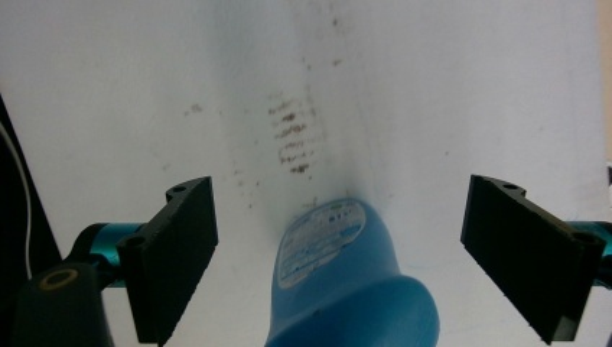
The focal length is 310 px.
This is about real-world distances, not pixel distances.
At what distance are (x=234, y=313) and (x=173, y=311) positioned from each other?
0.831 feet

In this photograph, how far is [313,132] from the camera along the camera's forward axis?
0.894 feet

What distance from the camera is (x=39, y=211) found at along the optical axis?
28.8cm

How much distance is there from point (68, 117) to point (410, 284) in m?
0.30

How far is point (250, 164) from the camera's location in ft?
0.91

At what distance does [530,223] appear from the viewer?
0.248 feet

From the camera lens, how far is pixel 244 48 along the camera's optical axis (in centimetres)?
26.2

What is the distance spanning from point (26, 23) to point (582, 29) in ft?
1.51

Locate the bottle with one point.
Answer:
(339,288)

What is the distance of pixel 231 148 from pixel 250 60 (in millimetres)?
76

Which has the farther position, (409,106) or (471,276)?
(471,276)

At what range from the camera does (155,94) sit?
269 mm

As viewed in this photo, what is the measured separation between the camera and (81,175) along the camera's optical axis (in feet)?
0.92

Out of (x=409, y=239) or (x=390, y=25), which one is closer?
(x=390, y=25)

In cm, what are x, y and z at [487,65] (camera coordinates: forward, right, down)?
(26.2, 15.3, -9.0)

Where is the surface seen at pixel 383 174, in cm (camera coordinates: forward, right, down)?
(27.8, 6.9, 0.1)

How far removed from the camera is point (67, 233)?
0.956 feet
